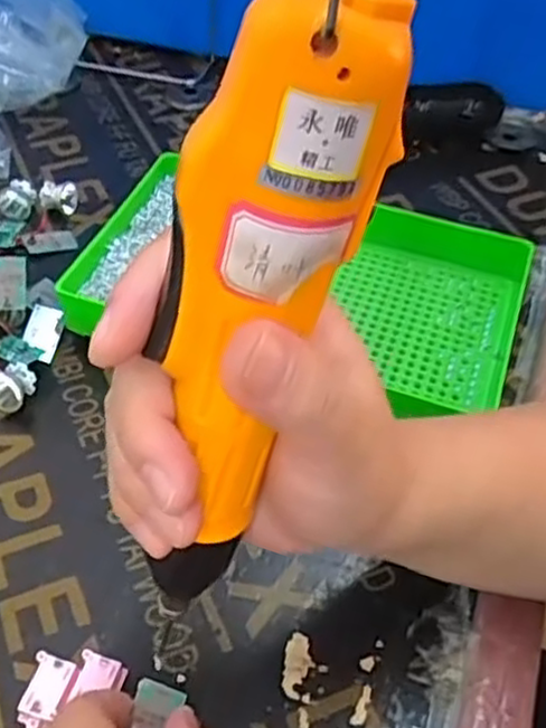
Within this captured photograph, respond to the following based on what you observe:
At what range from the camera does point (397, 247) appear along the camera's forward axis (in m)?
0.508

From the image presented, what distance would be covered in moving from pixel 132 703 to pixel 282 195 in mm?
225

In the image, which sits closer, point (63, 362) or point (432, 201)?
point (63, 362)

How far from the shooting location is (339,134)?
0.535 ft

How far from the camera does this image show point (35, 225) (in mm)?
543

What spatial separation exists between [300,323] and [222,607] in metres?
0.201

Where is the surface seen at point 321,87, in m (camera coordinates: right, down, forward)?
(0.009, -0.054, 0.157)

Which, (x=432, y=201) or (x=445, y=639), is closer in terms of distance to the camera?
(x=445, y=639)

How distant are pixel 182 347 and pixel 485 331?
0.986 ft

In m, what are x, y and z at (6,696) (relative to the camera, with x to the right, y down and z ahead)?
(-0.111, 0.139, 0.322)

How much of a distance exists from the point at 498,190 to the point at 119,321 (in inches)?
17.83

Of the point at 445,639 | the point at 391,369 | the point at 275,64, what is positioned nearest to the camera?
the point at 275,64

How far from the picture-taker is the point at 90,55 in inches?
27.08

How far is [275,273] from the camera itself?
18.4cm

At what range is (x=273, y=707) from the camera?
1.068ft

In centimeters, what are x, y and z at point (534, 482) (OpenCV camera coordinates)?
(9.8, 4.5, 29.8)

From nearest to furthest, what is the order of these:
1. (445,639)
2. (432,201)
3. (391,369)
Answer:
(445,639), (391,369), (432,201)

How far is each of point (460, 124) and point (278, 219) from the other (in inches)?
19.90

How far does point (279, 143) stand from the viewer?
0.164 metres

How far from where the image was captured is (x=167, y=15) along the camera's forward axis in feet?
2.219

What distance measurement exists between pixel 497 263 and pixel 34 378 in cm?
28.6

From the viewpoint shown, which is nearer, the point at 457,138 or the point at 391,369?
the point at 391,369

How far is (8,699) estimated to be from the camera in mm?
321
